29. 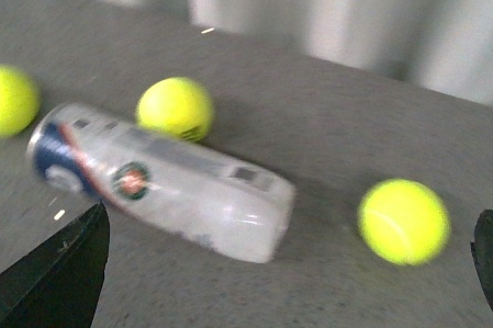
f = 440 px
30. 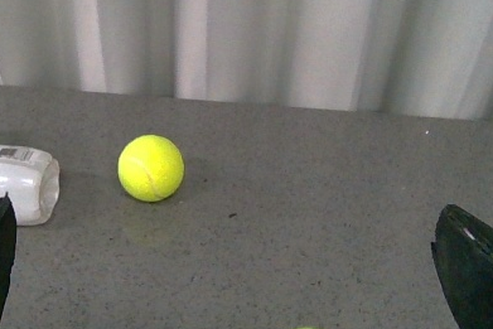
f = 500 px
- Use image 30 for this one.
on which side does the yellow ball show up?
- left
